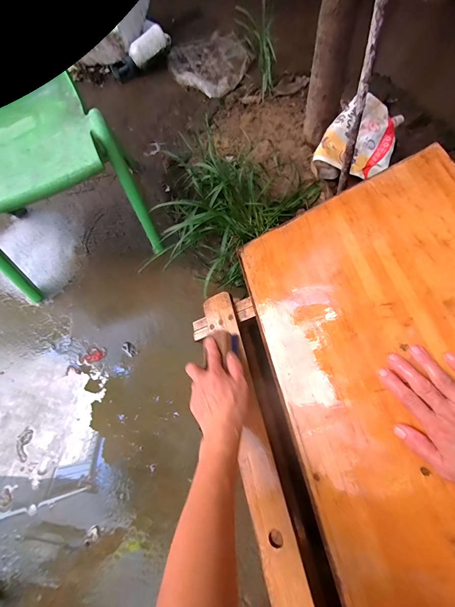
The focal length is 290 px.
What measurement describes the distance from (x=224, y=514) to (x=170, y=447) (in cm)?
25.8

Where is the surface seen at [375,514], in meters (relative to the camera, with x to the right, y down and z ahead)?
(0.177, 0.252, 0.350)

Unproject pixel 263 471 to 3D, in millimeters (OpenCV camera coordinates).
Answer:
(54, 247, 432)

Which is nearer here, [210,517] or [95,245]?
[210,517]

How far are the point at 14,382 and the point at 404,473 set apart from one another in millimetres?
672

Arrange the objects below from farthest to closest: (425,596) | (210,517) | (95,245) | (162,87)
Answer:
(162,87)
(95,245)
(425,596)
(210,517)

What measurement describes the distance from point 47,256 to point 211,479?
0.631 m

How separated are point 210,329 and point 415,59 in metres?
1.650

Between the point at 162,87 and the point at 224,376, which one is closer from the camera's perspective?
the point at 224,376

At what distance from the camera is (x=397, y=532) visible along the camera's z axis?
0.337m

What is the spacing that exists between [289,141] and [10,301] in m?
0.748

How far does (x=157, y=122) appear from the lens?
2.806 ft

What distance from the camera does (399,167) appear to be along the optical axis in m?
0.446

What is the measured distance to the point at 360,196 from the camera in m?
0.465

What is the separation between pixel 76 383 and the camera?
57.4cm

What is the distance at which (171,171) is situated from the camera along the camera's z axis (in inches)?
28.81

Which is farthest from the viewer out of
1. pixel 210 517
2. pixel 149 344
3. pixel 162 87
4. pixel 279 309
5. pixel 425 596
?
pixel 162 87

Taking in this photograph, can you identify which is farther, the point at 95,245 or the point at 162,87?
the point at 162,87

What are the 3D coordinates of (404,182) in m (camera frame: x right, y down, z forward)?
(0.263, -0.180, 0.438)

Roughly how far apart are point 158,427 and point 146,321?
20.9 cm

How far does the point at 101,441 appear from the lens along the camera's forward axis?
53.0 cm

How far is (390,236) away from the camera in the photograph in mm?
429

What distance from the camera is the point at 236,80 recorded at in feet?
2.955
